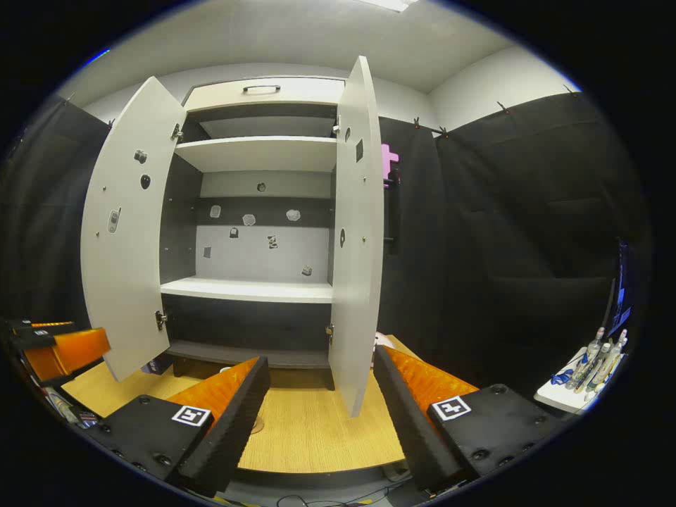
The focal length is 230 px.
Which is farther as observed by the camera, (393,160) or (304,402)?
(393,160)

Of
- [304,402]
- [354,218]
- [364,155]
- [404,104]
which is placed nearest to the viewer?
[364,155]

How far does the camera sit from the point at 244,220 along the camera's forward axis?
79.8 cm

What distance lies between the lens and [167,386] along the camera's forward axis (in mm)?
401

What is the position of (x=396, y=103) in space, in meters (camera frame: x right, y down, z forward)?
(0.519, -1.384, 1.412)

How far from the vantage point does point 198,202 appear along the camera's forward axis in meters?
0.730

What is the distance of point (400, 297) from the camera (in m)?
1.102

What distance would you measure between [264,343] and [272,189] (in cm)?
64.3

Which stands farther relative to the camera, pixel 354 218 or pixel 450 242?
pixel 450 242

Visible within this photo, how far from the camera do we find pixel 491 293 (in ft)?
3.073

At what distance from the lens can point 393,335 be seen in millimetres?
1098

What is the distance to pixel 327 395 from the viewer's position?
1.775 ft

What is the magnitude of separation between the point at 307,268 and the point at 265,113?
0.670 meters

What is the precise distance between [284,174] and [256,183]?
117 mm

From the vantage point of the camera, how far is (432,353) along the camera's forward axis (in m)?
1.144

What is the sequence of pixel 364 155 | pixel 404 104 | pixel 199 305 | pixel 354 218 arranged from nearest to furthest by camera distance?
1. pixel 364 155
2. pixel 354 218
3. pixel 199 305
4. pixel 404 104

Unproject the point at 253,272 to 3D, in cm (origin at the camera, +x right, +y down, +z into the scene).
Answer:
(-32.0, 8.0, 81.2)

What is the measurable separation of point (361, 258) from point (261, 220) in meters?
0.593

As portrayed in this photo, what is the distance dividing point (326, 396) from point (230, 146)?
0.889 metres

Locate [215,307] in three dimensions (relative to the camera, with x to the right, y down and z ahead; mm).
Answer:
(-477, 240, 763)

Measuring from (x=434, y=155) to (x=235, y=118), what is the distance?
1131 millimetres

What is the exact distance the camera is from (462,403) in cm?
6.1

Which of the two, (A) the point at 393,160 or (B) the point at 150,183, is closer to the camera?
(B) the point at 150,183
